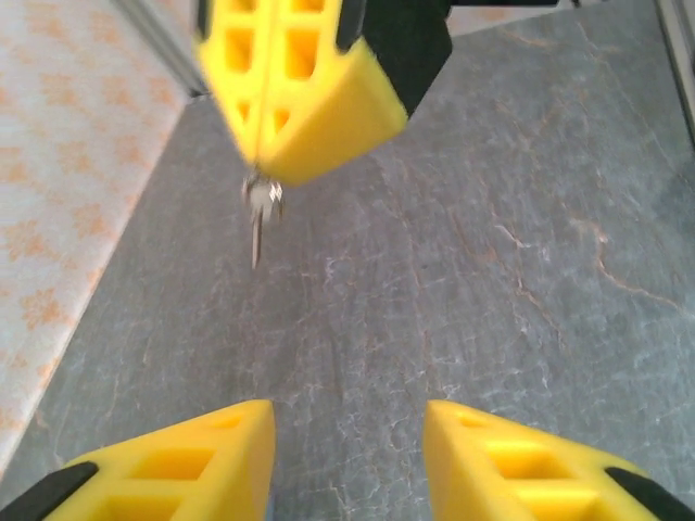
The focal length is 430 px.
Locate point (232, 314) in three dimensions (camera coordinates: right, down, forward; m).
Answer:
(-0.123, 0.059, 0.479)

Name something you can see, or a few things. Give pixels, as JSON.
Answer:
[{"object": "key", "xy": [260, 212]}]

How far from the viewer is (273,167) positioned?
0.107 meters

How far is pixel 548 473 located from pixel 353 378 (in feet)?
1.070

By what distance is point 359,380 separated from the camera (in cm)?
38.1

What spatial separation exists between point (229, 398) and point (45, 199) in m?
0.404

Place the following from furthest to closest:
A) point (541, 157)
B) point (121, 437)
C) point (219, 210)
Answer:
point (219, 210) → point (121, 437) → point (541, 157)

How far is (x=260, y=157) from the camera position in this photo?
10.5cm

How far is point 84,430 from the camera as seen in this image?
0.479 meters

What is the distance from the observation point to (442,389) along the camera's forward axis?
34.9cm

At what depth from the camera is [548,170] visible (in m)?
0.413

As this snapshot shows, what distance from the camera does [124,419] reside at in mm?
464

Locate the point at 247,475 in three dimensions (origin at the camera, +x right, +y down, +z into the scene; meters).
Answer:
(-0.016, 0.036, 0.072)

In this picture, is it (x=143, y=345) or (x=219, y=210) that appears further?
(x=219, y=210)

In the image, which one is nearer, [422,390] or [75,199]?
[422,390]

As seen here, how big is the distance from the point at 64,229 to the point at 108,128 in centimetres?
18.2

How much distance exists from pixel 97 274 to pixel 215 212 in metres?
0.212

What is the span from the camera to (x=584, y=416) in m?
0.301
